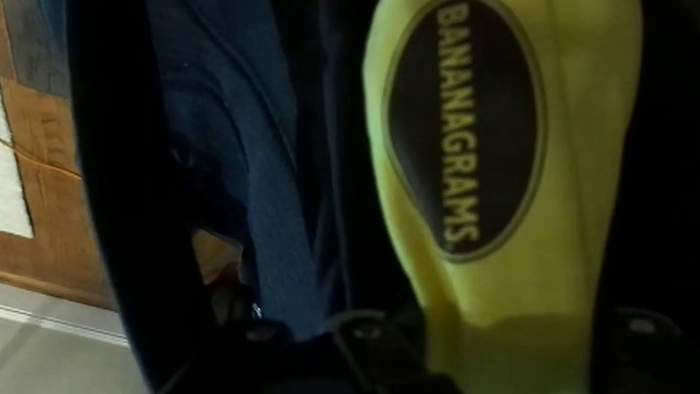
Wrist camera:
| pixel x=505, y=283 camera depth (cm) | 13.4 |
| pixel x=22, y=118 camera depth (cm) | 215.8 |
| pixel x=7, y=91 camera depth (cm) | 205.5 |
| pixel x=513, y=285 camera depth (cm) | 13.4 |
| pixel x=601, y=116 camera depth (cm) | 13.4 |
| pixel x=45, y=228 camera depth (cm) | 270.4 |
